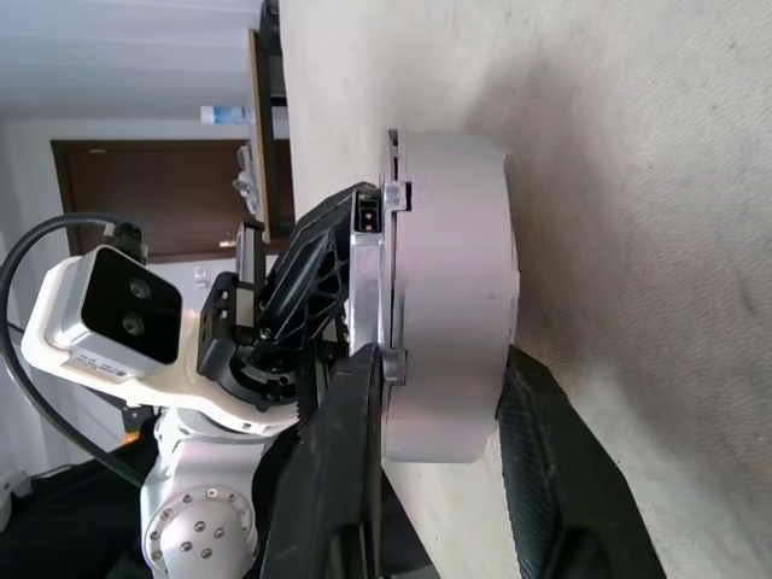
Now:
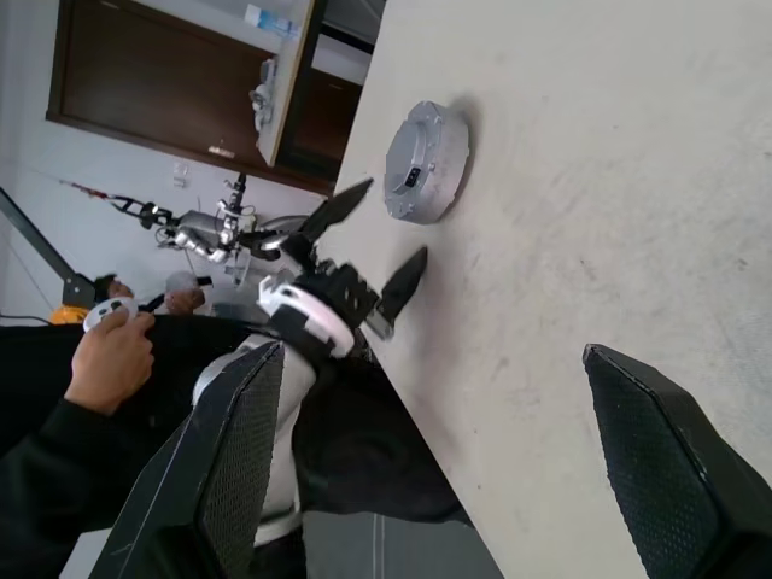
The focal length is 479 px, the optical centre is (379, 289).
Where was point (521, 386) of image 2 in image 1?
hidden
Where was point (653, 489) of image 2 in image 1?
on the gripper
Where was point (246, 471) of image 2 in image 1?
on the gripper
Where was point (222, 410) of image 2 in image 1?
on the gripper
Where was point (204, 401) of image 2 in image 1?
on the gripper
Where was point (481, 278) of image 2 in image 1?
hidden
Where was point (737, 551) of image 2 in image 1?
on the gripper
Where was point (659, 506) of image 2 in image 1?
on the gripper
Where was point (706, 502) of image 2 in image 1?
on the gripper
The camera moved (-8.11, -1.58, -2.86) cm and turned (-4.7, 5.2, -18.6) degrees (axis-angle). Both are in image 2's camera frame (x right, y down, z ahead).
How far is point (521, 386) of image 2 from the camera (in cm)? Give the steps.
In image 1: hidden, so can't triangulate
Estimated depth ≈ 25.0 cm
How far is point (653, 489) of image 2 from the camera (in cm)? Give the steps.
In image 1: it moves with the camera, so can't triangulate
Estimated depth ≈ 7.6 cm
